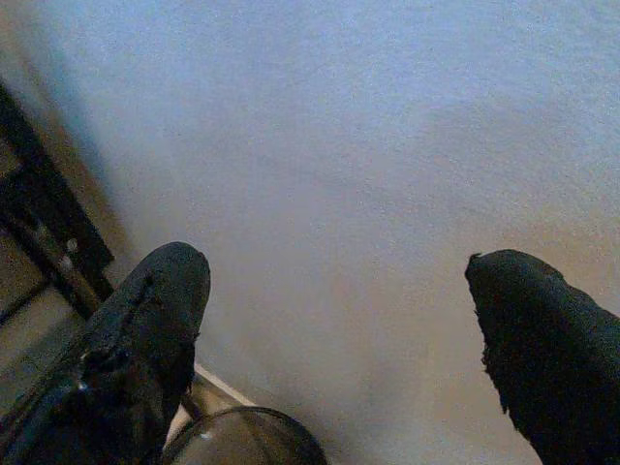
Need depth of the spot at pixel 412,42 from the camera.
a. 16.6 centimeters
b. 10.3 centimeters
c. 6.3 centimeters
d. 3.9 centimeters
a
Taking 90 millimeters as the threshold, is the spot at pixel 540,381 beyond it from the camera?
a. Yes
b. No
b
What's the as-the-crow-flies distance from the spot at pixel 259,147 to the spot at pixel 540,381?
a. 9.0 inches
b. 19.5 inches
a
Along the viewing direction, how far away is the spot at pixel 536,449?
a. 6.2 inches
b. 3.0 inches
b
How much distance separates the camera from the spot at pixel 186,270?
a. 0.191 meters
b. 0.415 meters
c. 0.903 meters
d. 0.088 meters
d
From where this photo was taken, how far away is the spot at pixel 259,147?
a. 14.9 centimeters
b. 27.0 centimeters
b
